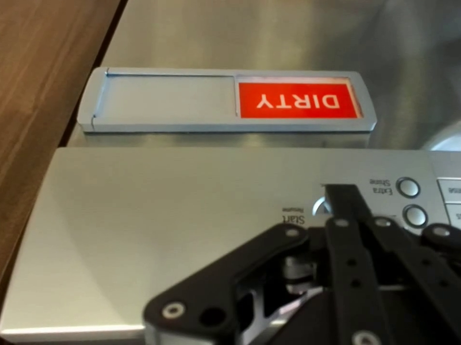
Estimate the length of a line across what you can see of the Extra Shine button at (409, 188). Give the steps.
Physical span ≈ 1.2 cm
Edges: (401, 178), (415, 196)
Span in the image = sqrt((415 - 401)^2 + (196 - 178)^2) = 23 px
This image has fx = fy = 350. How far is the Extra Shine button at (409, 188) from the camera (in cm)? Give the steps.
Depth = focal length * physical span / span in the image = 350 * 1.2 / 23 = 18.3 cm
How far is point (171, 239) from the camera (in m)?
0.164
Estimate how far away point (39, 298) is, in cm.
14.8
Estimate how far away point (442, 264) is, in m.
0.096
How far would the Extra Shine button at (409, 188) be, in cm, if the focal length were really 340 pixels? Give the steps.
Depth = focal length * physical span / span in the image = 340 * 1.2 / 23 = 17.7 cm
